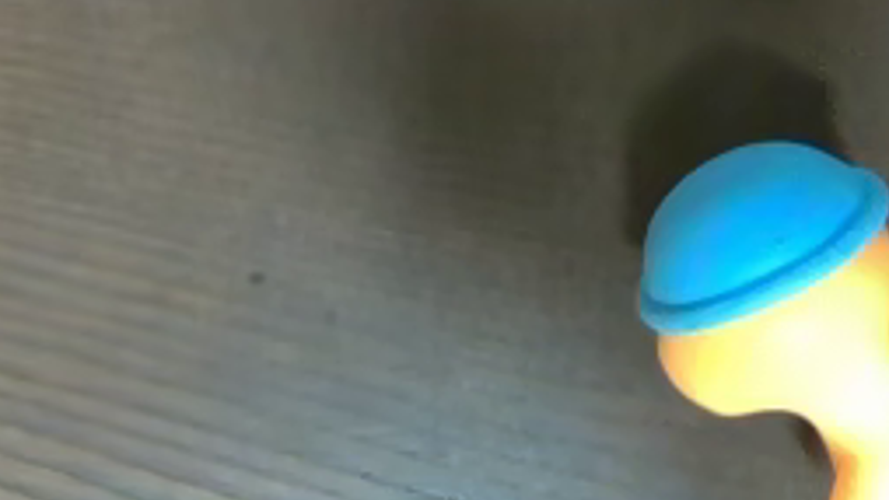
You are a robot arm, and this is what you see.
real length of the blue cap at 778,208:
2in
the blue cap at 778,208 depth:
8in
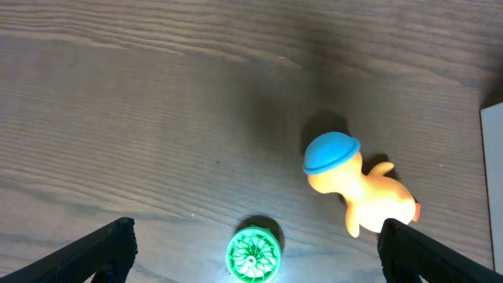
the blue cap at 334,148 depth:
8in
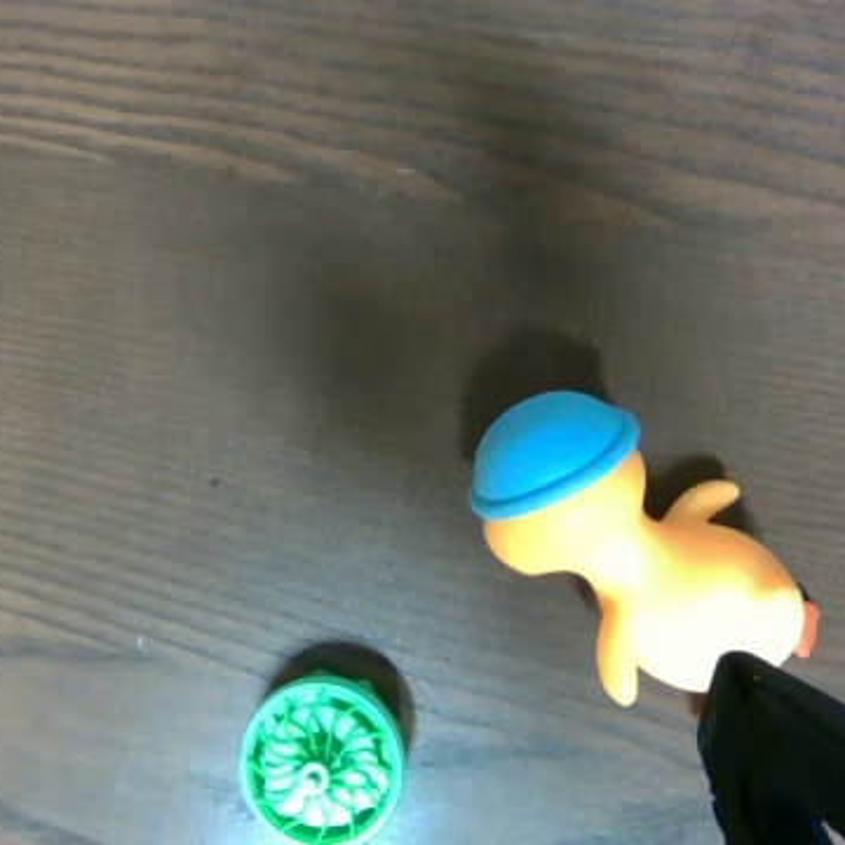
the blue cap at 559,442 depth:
8in
